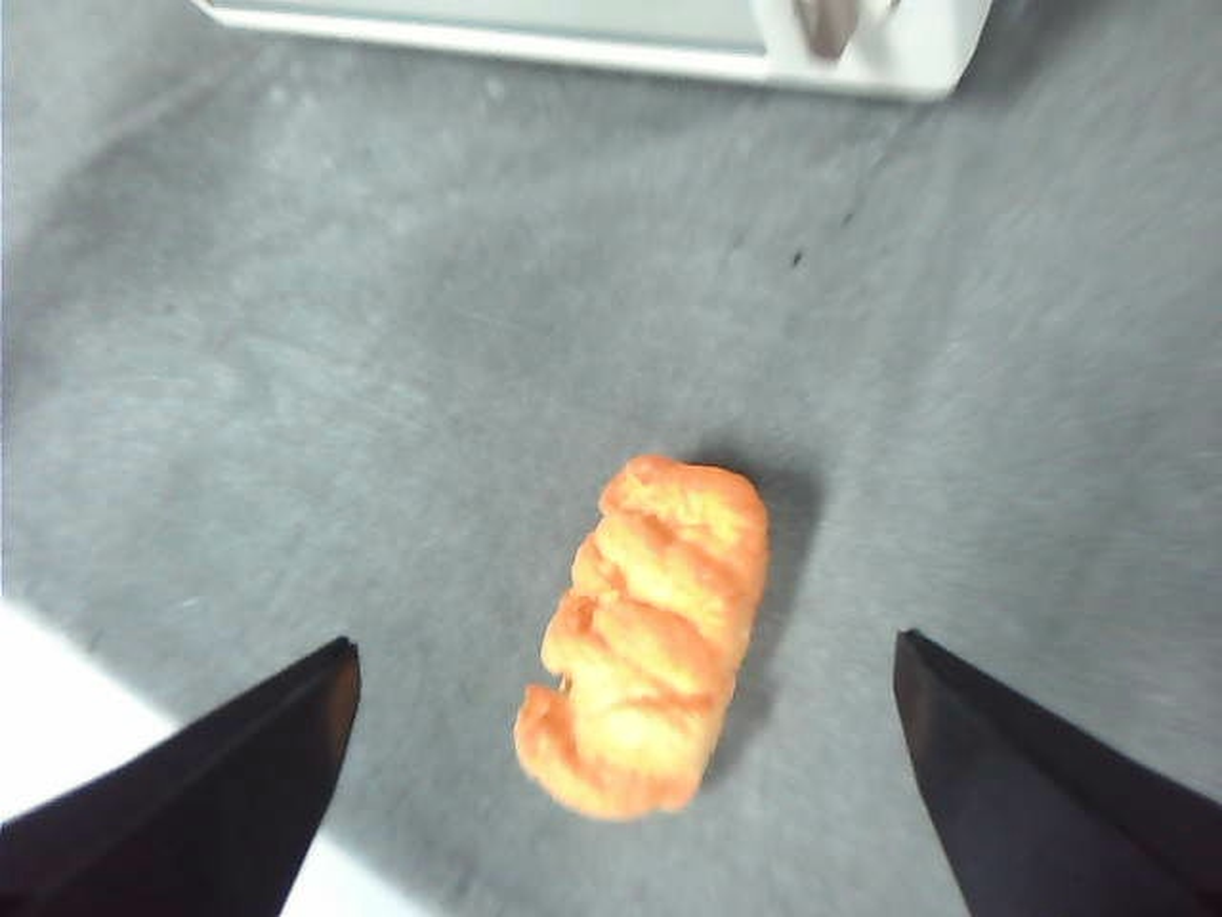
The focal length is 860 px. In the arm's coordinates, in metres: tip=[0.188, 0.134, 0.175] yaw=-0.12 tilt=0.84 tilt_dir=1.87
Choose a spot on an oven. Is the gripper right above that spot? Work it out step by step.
Oven: at (764, 29)
Where the gripper would land: (836, 734)
Offset right in the image: about 0.003 m
Offset up in the image: about 0.215 m
Image right, in the arm's axes = (cos(yaw), sin(yaw)) = (cos(-0.12), sin(-0.12)) = (0.993, -0.120)
Image up, in the arm's axes = (-sin(yaw), cos(yaw)) = (0.120, 0.993)
Move = offset right * image right + offset up * image up = 0.003 * (0.993, -0.120) + 0.215 * (0.120, 0.993) = (0.029, 0.213) m
New position = tip + move = (0.188, 0.134) + (0.029, 0.213) = (0.217, 0.347) m
Length of the move = sqrt(0.029^2 + 0.213^2) = 0.215 m
Lined up (within 0.02 m)? 0.215 >= 0.02, so no
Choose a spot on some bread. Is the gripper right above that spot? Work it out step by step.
Bread: at (648, 637)
Where the gripper would land: (836, 734)
Offset right in the image: about -0.044 m
Offset up in the image: about 0.024 m
Image right, in the arm's axes = (cos(yaw), sin(yaw)) = (cos(-0.12), sin(-0.12)) = (0.993, -0.120)
Image up, in the arm's axes = (-sin(yaw), cos(yaw)) = (0.120, 0.993)
Move = offset right * image right + offset up * image up = -0.044 * (0.993, -0.120) + 0.024 * (0.120, 0.993) = (-0.041, 0.029) m
New position = tip + move = (0.188, 0.134) + (-0.041, 0.029) = (0.147, 0.163) m
Length of the move = sqrt((-0.041)^2 + 0.029^2) = 0.050 m
Lined up (within 0.02 m)? 0.050 >= 0.02, so no
